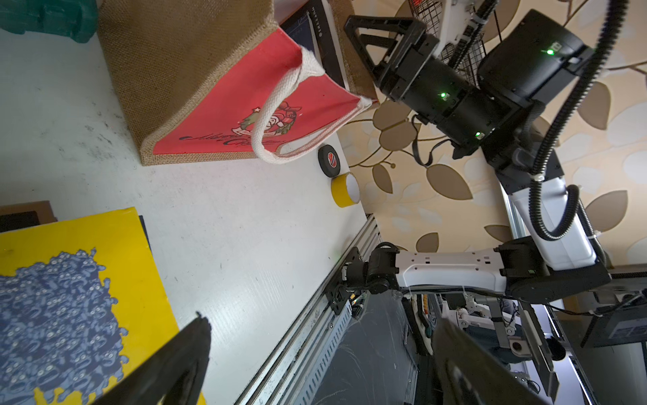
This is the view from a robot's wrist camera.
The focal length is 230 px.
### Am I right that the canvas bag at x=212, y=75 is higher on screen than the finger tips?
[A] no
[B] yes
B

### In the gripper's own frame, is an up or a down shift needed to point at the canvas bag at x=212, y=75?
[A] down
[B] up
B

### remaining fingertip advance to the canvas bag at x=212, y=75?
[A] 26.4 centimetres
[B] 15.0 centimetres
B

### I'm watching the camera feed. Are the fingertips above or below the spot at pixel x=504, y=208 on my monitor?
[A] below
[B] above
A

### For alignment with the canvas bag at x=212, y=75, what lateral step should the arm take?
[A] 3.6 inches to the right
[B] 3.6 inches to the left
B

